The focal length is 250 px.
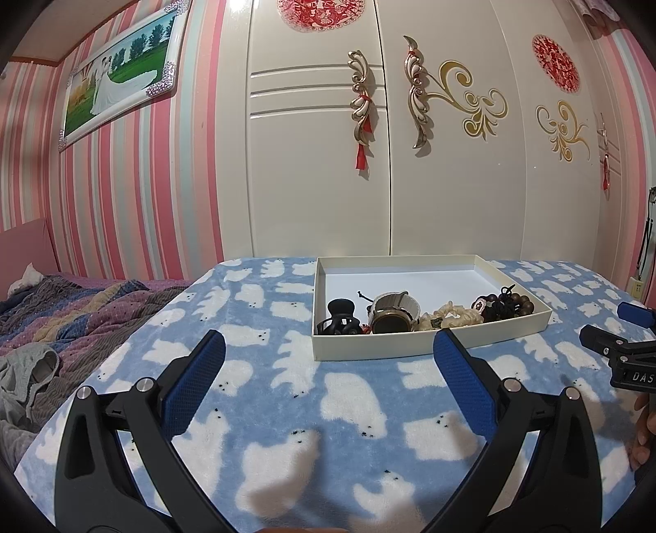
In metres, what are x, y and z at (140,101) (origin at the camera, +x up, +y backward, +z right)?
(0.898, -0.905, -1.048)

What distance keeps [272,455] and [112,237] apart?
5.709 ft

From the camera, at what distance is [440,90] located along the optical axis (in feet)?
1.443

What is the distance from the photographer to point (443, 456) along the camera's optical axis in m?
0.129

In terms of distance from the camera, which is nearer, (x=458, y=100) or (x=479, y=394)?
(x=479, y=394)

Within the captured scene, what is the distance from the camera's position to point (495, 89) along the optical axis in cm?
42.8

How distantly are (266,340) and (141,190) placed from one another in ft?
4.511

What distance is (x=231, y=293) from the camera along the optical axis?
1.281 feet

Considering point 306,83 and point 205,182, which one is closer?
point 306,83

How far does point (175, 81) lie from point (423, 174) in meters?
1.330

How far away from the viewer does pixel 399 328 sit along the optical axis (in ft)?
0.834

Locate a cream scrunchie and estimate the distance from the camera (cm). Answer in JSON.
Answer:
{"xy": [455, 316], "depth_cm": 26.2}

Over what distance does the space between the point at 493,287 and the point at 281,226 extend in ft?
1.499

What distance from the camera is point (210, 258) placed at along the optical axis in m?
1.207

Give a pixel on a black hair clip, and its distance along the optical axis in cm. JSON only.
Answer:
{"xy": [340, 316], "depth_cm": 27.4}

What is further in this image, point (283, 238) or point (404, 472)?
point (283, 238)

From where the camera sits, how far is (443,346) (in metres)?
0.097

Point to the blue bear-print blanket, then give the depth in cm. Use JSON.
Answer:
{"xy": [254, 369], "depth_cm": 23.2}

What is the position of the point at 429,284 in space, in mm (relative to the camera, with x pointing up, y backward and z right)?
(-40, -416, 178)

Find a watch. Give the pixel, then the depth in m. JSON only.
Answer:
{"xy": [391, 313], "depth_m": 0.254}

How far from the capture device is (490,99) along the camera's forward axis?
0.438 m

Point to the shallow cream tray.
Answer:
(430, 347)
